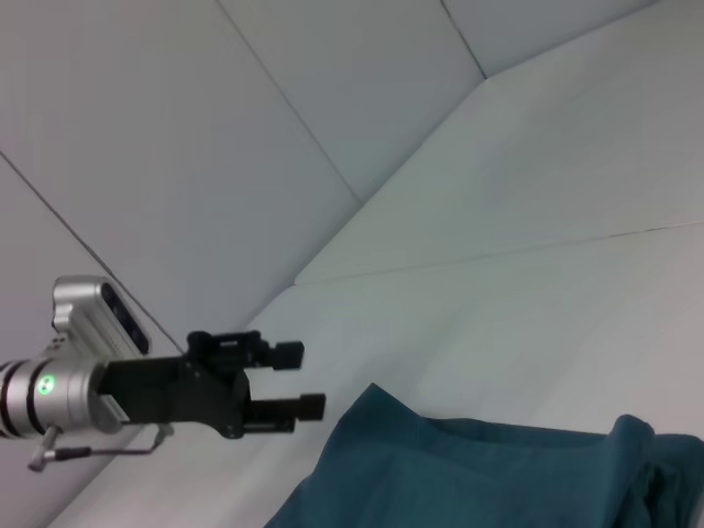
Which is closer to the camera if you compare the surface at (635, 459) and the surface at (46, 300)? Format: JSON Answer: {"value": "surface at (635, 459)"}
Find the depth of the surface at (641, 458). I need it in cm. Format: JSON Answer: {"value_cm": 34.5}
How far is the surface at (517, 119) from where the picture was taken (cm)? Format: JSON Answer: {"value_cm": 96.9}
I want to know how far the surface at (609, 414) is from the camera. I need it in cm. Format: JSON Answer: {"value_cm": 39.1}
